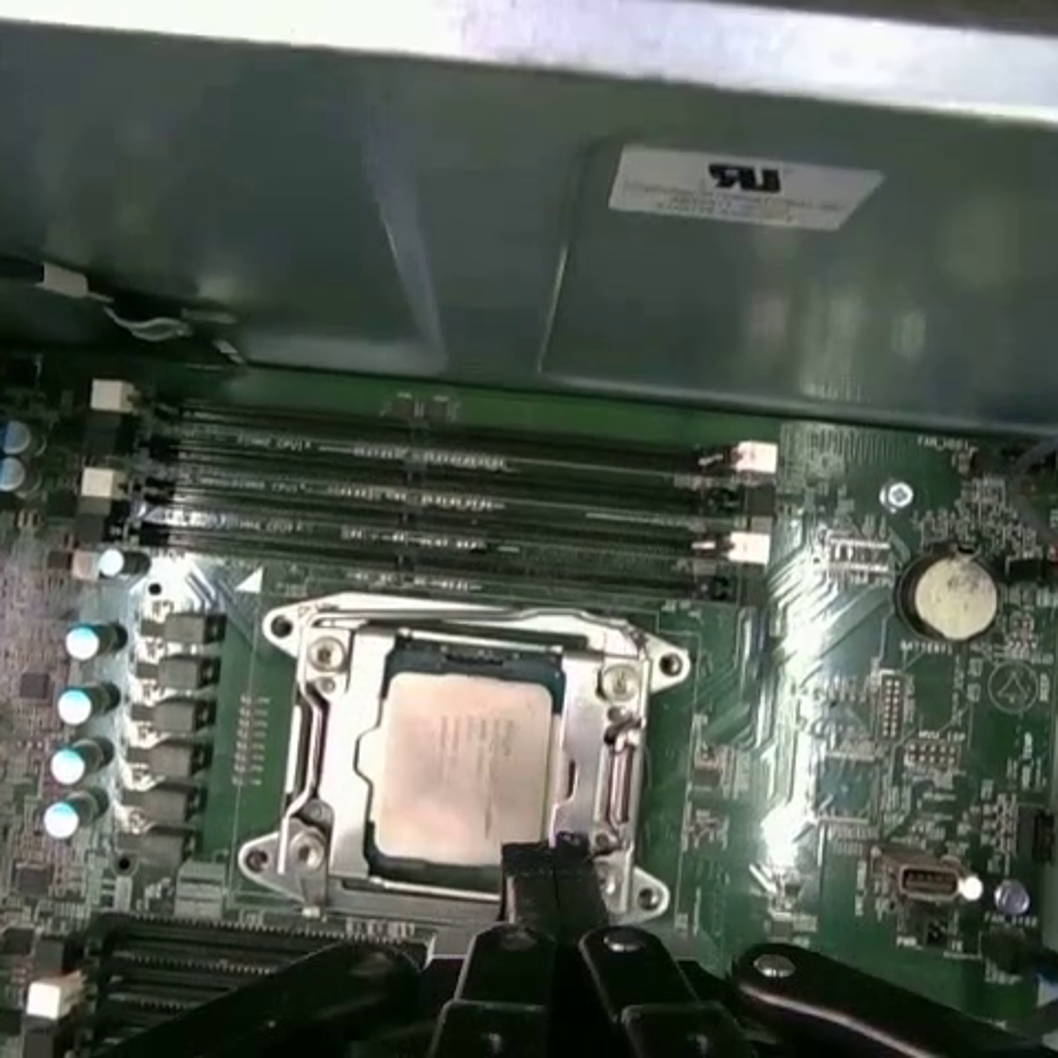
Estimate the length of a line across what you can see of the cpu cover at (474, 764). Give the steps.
Real size ~ 8.3 cm
Edge pixels: (287, 750), (640, 778)
Size in pixels = sqrt((640 - 287)**2 + (778 - 750)**2) = 354 px
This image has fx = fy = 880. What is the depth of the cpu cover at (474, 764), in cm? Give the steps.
Distance from the camera = focal length * real size / size in pixels = 880 * 8.3 / 354 = 20.6 cm
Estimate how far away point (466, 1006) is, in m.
0.09
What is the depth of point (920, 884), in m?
0.20
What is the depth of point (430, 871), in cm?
20.5
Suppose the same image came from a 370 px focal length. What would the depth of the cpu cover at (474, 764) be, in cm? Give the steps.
Distance from the camera = focal length * real size / size in pixels = 370 * 8.3 / 354 = 8.7 cm
